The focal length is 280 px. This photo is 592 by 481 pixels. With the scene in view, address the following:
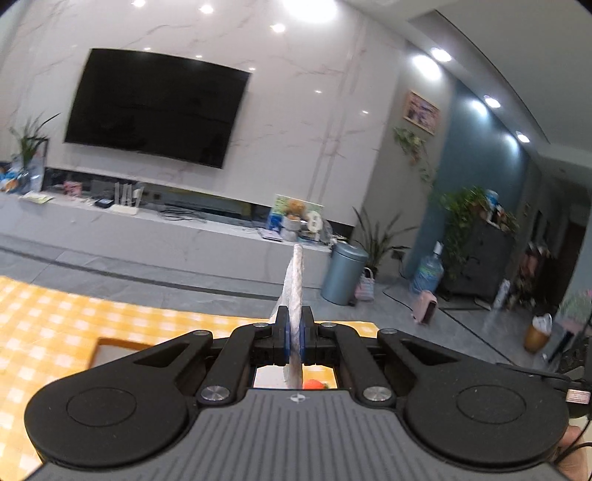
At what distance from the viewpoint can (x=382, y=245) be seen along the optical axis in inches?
86.52

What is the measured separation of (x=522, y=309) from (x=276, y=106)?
14.413 feet

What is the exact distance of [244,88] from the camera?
61.79 inches

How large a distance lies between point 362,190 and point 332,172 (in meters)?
0.324

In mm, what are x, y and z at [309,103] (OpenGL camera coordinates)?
(88, 1057, -1846)

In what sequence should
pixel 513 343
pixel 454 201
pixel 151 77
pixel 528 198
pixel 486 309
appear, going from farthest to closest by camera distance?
pixel 528 198, pixel 486 309, pixel 454 201, pixel 513 343, pixel 151 77

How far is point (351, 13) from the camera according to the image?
1645 millimetres

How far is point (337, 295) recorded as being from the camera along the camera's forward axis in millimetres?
1907

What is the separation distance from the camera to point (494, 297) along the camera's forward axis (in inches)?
120.87

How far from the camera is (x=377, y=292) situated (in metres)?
2.358

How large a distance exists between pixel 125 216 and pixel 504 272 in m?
4.292

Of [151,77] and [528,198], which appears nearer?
[151,77]

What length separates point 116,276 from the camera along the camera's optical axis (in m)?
1.352

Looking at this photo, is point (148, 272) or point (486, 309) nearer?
point (148, 272)

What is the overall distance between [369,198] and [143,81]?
6.486 feet

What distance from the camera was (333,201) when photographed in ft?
7.126

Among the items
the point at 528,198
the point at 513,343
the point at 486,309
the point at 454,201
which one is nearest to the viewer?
the point at 513,343

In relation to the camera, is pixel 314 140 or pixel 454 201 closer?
pixel 314 140

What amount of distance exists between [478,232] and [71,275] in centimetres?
348.5

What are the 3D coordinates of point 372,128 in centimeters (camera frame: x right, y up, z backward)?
(61.4, 97.7, -206.6)

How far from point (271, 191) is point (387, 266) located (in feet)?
4.495

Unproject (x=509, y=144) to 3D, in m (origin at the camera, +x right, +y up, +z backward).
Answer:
(2.857, 1.393, -2.719)

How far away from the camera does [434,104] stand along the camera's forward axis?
219.4 centimetres
